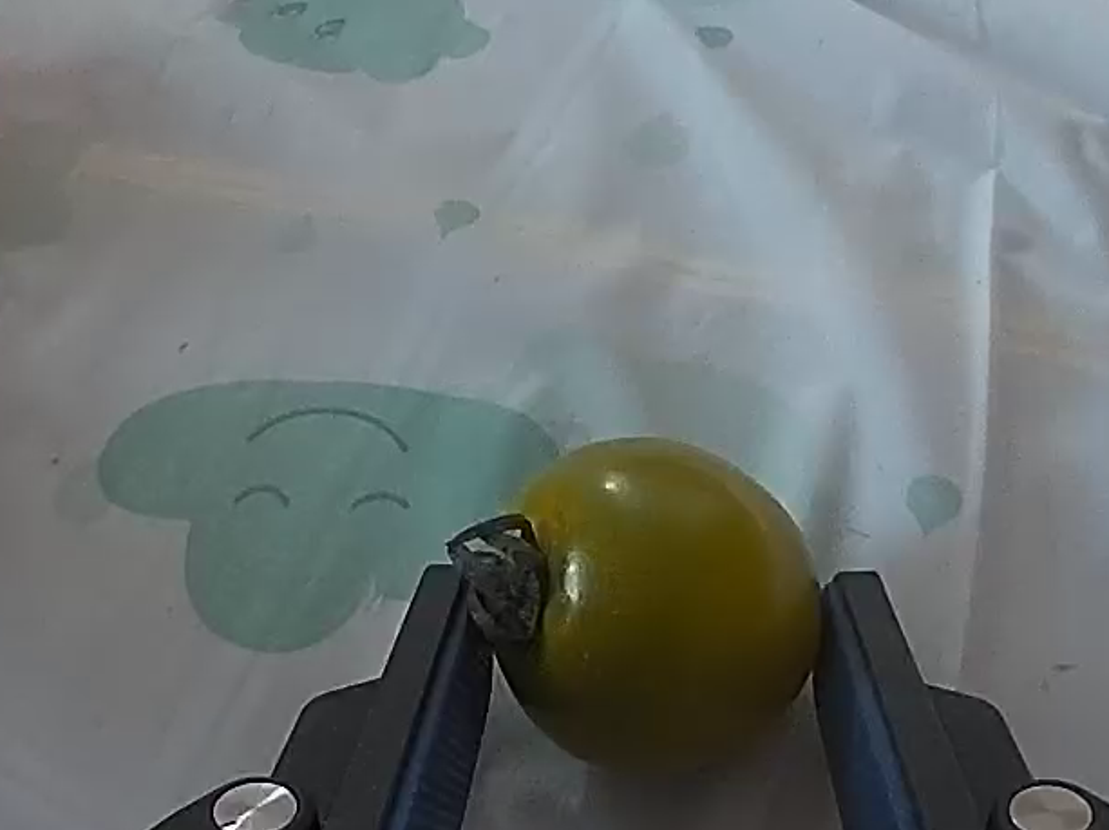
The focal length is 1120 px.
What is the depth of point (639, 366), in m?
0.161
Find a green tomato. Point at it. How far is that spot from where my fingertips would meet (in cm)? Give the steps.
Where the fingertips would meet: at (655, 618), depth ≈ 12.9 cm
Green tomato: at (664, 601), depth ≈ 10.5 cm
Forward = object depth - fingertip depth = 10.5 - 12.9 = -2.4 cm
Right of the fingertips ≈ 0.1 cm
Down from the fingertips ≈ -0.8 cm
Distance = √(forward² + right² + down²) = √((-2.4)² + 0.1² + (-0.8)²) = 2.5 cm
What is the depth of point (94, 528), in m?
0.147
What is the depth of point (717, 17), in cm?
21.7
